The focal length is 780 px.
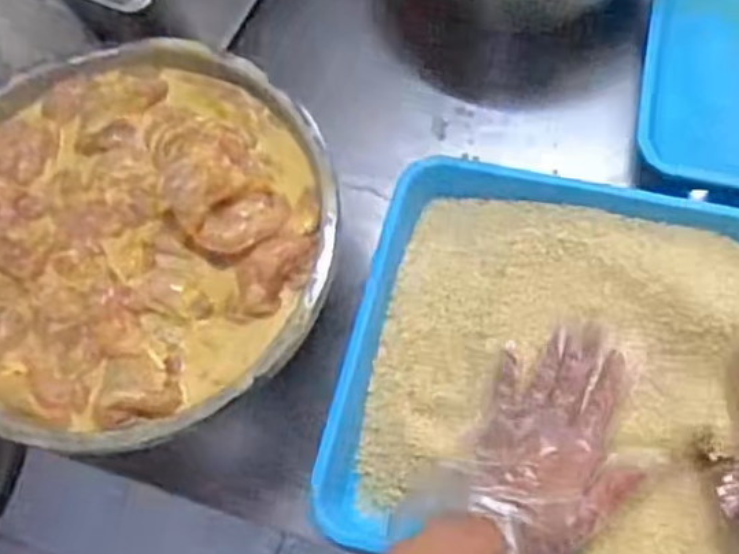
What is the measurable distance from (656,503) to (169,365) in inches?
13.01

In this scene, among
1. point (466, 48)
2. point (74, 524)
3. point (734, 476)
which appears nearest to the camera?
point (734, 476)

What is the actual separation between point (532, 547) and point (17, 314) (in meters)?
0.358

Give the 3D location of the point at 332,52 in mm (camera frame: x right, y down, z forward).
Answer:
(-26, -205, 780)

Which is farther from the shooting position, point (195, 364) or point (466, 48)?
point (466, 48)

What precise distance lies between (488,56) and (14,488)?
41.89 inches

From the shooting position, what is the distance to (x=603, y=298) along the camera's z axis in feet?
1.810

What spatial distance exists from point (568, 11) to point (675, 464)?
0.379 meters

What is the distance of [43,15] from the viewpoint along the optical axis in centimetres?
67.4

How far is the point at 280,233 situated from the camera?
553 millimetres

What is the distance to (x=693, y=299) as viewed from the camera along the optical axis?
1.722 feet

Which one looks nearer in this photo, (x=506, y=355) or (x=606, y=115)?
(x=506, y=355)

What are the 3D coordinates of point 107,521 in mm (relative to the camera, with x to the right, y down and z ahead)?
(-417, 411, 1392)

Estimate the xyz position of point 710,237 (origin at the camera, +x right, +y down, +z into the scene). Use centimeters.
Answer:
(26.9, -3.3, 58.3)

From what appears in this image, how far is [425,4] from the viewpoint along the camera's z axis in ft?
2.225

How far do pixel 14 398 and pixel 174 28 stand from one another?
331 millimetres

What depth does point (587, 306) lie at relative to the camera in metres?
0.555

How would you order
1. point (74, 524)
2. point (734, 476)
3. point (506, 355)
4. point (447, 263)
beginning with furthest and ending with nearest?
point (74, 524) > point (447, 263) > point (506, 355) > point (734, 476)

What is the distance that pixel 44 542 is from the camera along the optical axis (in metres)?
1.364

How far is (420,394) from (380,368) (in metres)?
0.039

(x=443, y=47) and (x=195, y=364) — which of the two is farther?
(x=443, y=47)

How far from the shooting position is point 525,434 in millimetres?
500

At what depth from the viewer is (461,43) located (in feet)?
2.226
